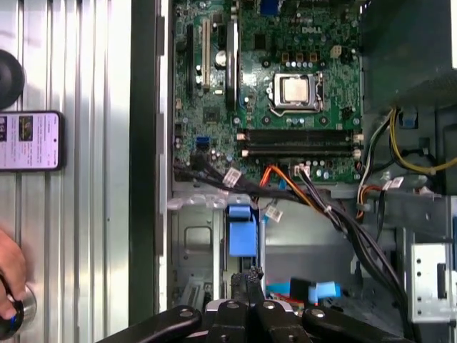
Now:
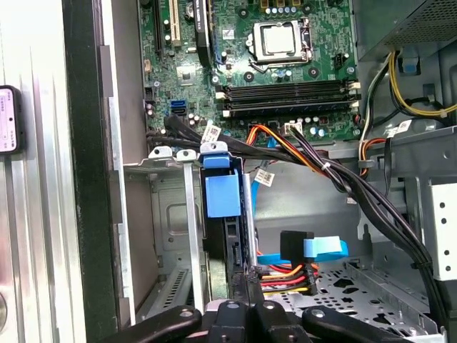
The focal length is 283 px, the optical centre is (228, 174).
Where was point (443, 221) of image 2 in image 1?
[418, 274]
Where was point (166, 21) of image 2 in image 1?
[198, 67]
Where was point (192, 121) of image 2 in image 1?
[214, 157]
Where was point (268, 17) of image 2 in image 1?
[288, 69]
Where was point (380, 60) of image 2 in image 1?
[384, 113]
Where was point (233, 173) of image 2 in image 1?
[251, 220]
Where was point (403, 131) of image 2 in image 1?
[396, 186]
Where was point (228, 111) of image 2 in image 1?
[246, 152]
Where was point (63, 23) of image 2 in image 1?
[130, 96]
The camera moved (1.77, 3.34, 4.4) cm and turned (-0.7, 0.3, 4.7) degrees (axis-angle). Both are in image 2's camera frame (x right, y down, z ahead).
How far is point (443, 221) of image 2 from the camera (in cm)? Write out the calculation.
Match in image 1: (418, 274)
Lens distortion: small
Without the rotation = (418, 274) rotated by (0.7, -0.3, -4.7) degrees = (422, 254)
Parallax in y = 254 - 221 = 33 px
Pixels from centre = 254 - 174 = 80 px
Depth = (focal length · move down - pixels from centre · move ahead) / parallax = (283 · 3.34 - 80 · 4.4) / 33 = (945.22 - 352) / 33 = 593.22 / 33 = 18.0 cm
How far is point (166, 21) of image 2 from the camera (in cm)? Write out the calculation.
Match in image 1: (198, 67)
Lens distortion: small
Without the rotation = (198, 67) rotated by (0.7, -0.3, -4.7) degrees = (188, 66)
Parallax in y = 66 - 21 = 45 px
Pixels from centre = 66 - 174 = -108 px
Depth = (focal length · move down - pixels from centre · move ahead) / parallax = (283 · 3.34 - (-108) · 4.4) / 45 = (945.22 - (-475.2)) / 45 = 1420.42 / 45 = 31.6 cm
